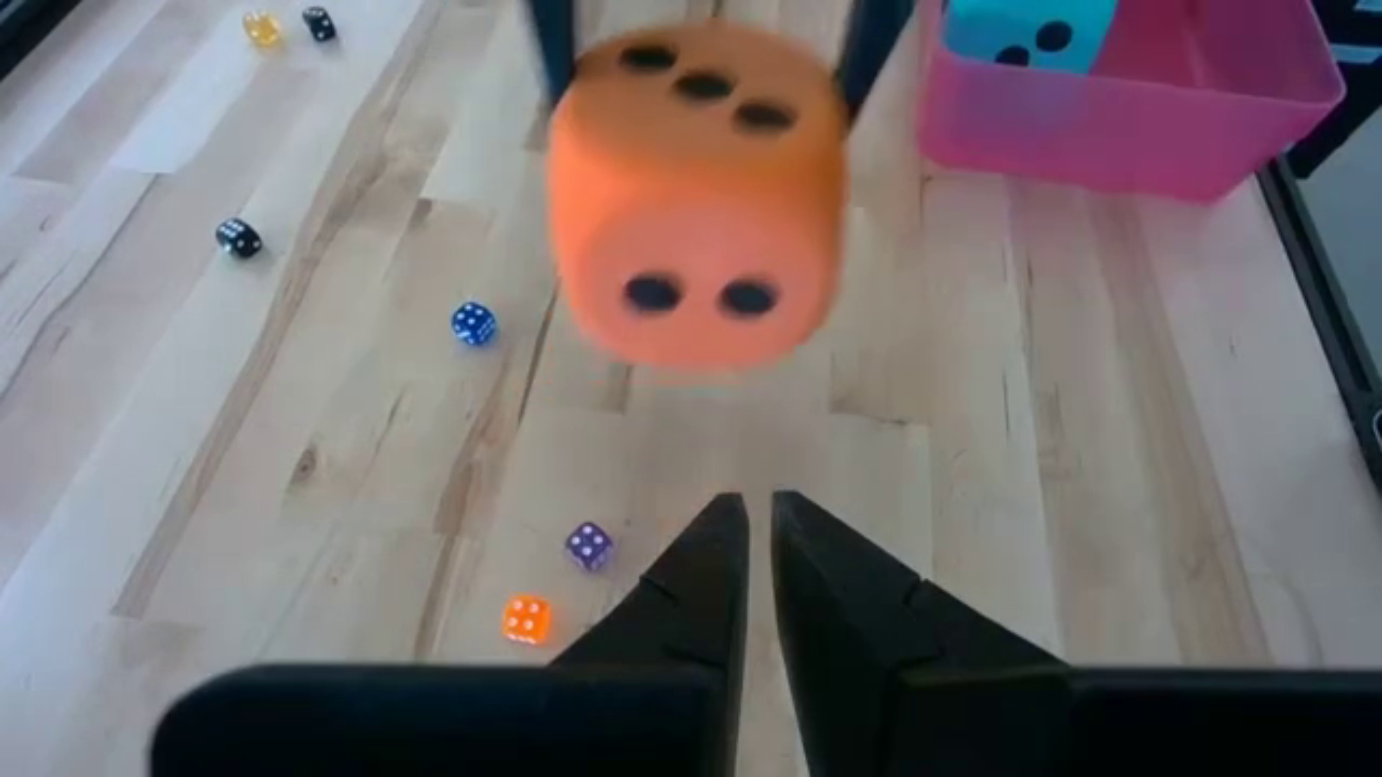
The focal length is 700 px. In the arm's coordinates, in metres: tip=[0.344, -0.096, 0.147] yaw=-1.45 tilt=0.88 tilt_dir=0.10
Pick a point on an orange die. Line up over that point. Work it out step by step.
Orange die: pixel (530, 607)
Going straight down, the gripper lands at: (715, 679)
Gap right in the image ≈ -0.068 m
Gap up in the image ≈ 0.024 m
Image right, in the arm's axes = (cos(yaw), sin(yaw)) = (cos(-1.45), sin(-1.45)) = (0.121, -0.993)
Image up, in the arm's axes = (-sin(yaw), cos(yaw)) = (0.993, 0.121)
Move = gap right × image right + gap up × image up = -0.068 × (0.121, -0.993) + 0.024 × (0.993, 0.121) = (0.016, 0.070) m
Goal = tip + move = (0.344, -0.096) + (0.016, 0.070) = (0.360, -0.026) m
Length of the move = √(0.016² + 0.070²) = 0.072 m
Lined up to begin with (within 0.02 m)? 0.072 ≥ 0.02, so no
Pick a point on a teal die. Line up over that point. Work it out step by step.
Teal die: pixel (1044, 33)
Going straight down, the gripper lands at: (715, 679)
Gap right in the image ≈ 0.168 m
Gap up in the image ≈ 0.297 m
Image right, in the arm's axes = (cos(yaw), sin(yaw)) = (cos(-1.45), sin(-1.45)) = (0.121, -0.993)
Image up, in the arm's axes = (-sin(yaw), cos(yaw)) = (0.993, 0.121)
Move = gap right × image right + gap up × image up = 0.168 × (0.121, -0.993) + 0.297 × (0.993, 0.121) = (0.315, -0.131) m
Goal = tip + move = (0.344, -0.096) + (0.315, -0.131) = (0.659, -0.227) m
Length of the move = √(0.315² + (-0.131)²) = 0.341 m
Lined up to begin with (within 0.02 m)? 0.341 ≥ 0.02, so no
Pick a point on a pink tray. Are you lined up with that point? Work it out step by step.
Pink tray: pixel (1169, 130)
Going straight down, the gripper lands at: (715, 679)
Gap right in the image ≈ 0.223 m
Gap up in the image ≈ 0.243 m
Image right, in the arm's axes = (cos(yaw), sin(yaw)) = (cos(-1.45), sin(-1.45)) = (0.121, -0.993)
Image up, in the arm's axes = (-sin(yaw), cos(yaw)) = (0.993, 0.121)
Move = gap right × image right + gap up × image up = 0.223 × (0.121, -0.993) + 0.243 × (0.993, 0.121) = (0.268, -0.192) m
Goal = tip + move = (0.344, -0.096) + (0.268, -0.192) = (0.612, -0.288) m
Length of the move = √(0.268² + (-0.192)²) = 0.330 m
Lined up (within 0.02 m)? 0.330 ≥ 0.02, so no
